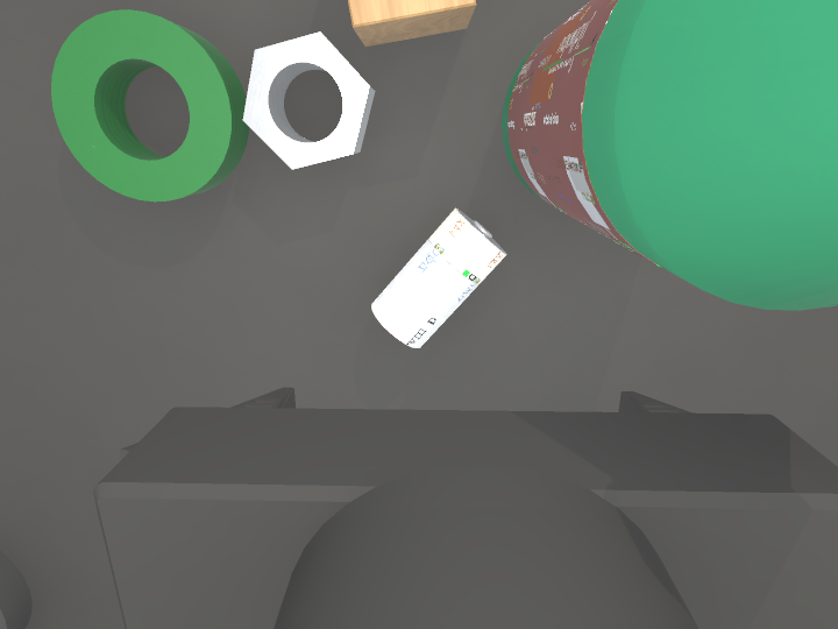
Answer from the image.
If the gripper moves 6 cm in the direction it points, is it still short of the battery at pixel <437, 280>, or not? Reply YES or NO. NO
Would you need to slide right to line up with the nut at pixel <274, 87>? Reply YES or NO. NO
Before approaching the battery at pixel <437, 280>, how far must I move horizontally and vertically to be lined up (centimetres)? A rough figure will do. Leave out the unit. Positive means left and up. 1, 4
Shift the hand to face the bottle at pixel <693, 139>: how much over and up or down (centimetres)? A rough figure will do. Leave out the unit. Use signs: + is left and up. -3, 8
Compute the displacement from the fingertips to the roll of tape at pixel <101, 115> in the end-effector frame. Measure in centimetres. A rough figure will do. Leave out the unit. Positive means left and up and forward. 12, 9, 3
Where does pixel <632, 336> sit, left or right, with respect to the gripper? right
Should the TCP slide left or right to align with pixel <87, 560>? left
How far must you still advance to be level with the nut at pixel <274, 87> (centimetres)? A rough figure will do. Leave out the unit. 3
